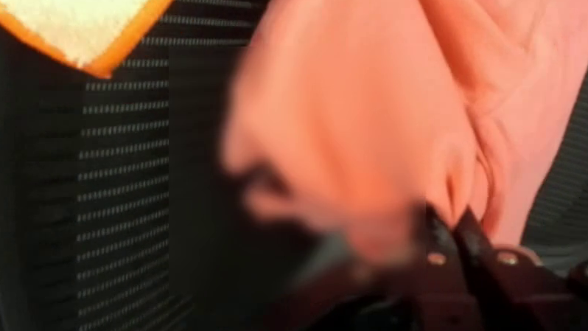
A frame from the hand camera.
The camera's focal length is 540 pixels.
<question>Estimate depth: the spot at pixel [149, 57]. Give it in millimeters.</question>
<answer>245 mm</answer>
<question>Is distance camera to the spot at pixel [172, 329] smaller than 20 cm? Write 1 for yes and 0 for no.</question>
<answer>0</answer>
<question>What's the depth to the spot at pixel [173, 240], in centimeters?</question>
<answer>31.4 cm</answer>
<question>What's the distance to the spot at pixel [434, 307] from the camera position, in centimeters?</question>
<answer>10.0 cm</answer>
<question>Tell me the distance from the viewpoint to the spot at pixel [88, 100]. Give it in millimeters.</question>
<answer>228 mm</answer>
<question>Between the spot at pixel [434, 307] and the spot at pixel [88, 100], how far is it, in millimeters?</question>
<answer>177 mm</answer>
